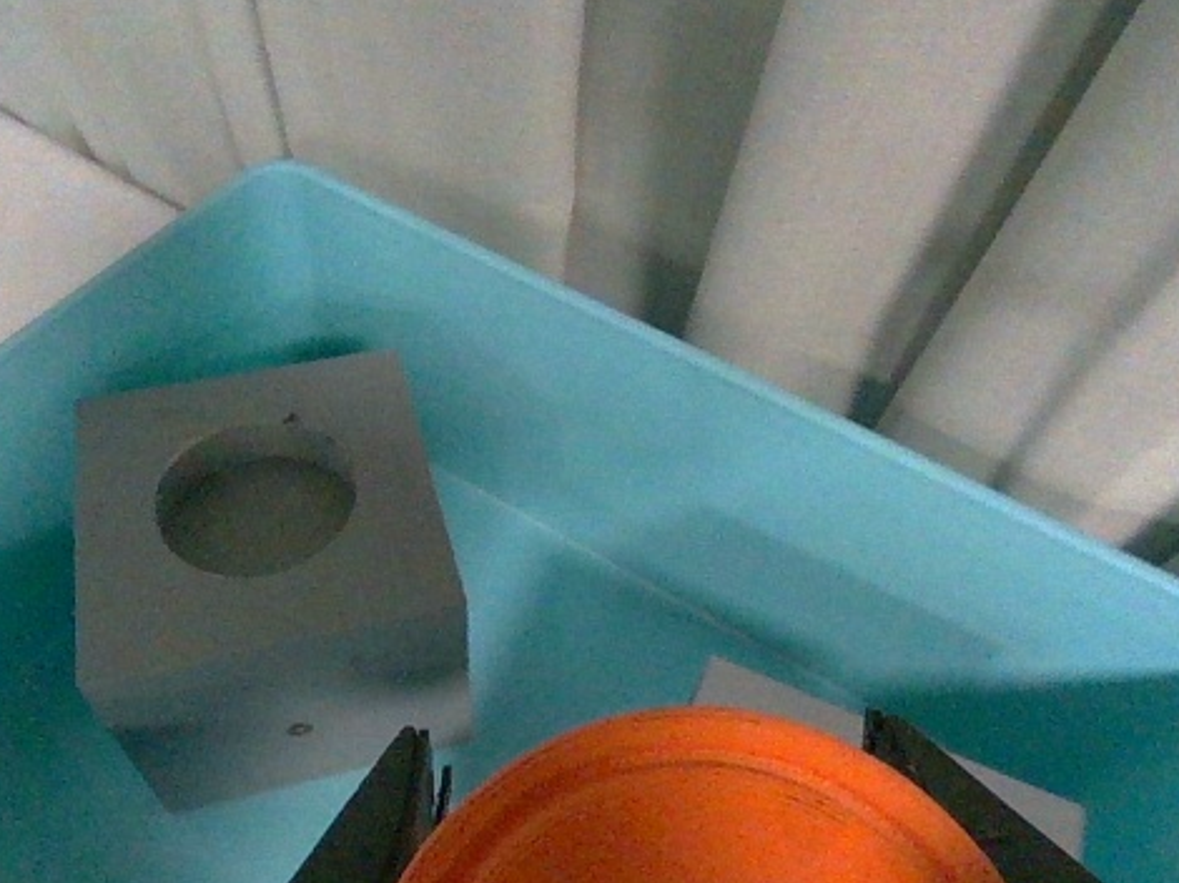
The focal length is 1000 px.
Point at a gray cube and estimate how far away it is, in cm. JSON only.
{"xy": [277, 610], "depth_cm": 23.8}
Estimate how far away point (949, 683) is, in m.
0.291
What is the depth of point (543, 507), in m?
0.351
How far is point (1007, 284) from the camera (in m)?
0.231
